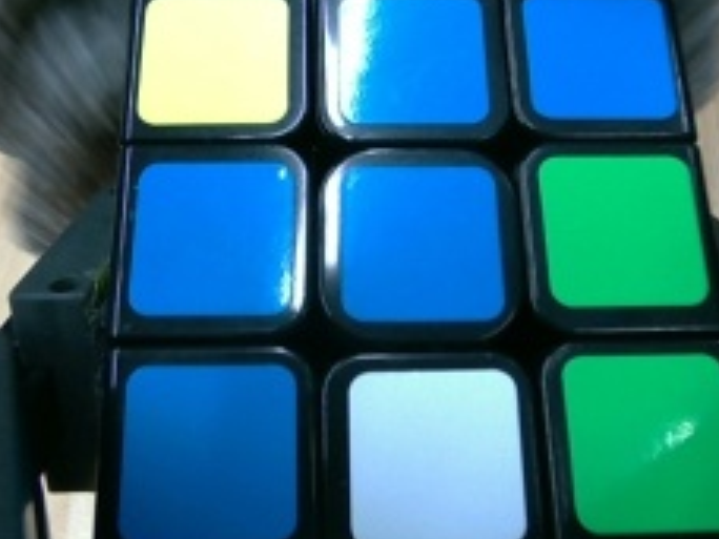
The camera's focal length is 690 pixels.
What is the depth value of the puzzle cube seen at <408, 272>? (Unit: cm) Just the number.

7.3

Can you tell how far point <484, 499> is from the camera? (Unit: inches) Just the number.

2.7

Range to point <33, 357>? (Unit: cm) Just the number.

7.4

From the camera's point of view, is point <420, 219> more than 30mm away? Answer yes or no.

yes

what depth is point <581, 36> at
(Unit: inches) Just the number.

3.1

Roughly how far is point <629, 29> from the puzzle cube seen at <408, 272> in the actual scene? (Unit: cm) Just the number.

3.9

